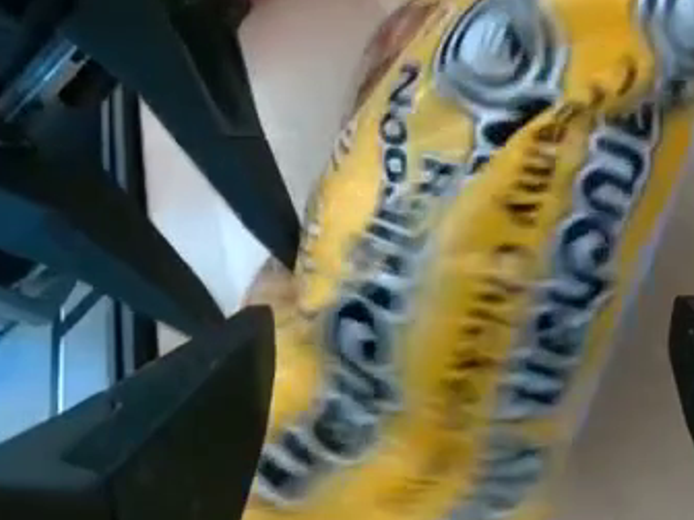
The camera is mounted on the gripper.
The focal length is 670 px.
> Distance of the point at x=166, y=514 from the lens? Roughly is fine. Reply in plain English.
The camera sees the point at x=166, y=514 at a depth of 71 millimeters.
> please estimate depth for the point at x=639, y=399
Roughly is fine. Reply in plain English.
The point at x=639, y=399 appears at a camera distance of 125 millimeters.
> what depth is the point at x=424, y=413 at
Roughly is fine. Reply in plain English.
Seen from the camera, the point at x=424, y=413 lies at a depth of 113 millimeters.
